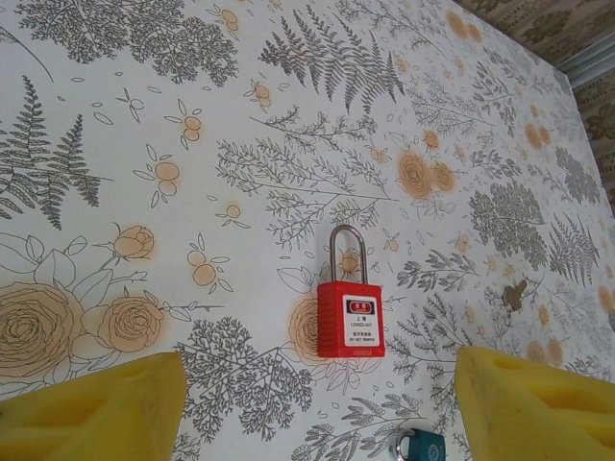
As seen in the photo, which lies farther from the camera: the spot at (586, 206) or the red padlock near (351, 318)? Use a full sentence.
Looking at the spot at (586, 206) and the red padlock near (351, 318), the one further back is the spot at (586, 206).
Say the depth of the spot at (284, 317). I need it in cm. Roughly is fine. Use a full sentence.
The camera's distance to the spot at (284, 317) comes out to 22 cm.
Measure how much further back the spot at (566, 37) is relative to the spot at (185, 230). I need it in cm. Roughly is fine. Use a full sentence.
The spot at (566, 37) is more remote from the camera than the spot at (185, 230) by 43 cm.
Say the depth of the spot at (184, 30). I need it in cm. Roughly is fine. Use a full sentence.
From where the picture was taken, the spot at (184, 30) is about 24 cm away.
How far is the spot at (167, 66) from where the picture was taken in cm? Roughly is fine. Use a full sentence.
The z-distance from the camera to the spot at (167, 66) is 23 cm.
What's the spatial distance between the red padlock near (351, 318) and the spot at (566, 37) in cm? Roughly is fine. Use a full sentence.
In the real scene, the red padlock near (351, 318) and the spot at (566, 37) are separated by 69 cm, point to point.
Estimate how far from the lens the spot at (157, 301) is. I need it in cm. Roughly is fine. Use a full sentence.
The camera's distance to the spot at (157, 301) comes out to 19 cm.
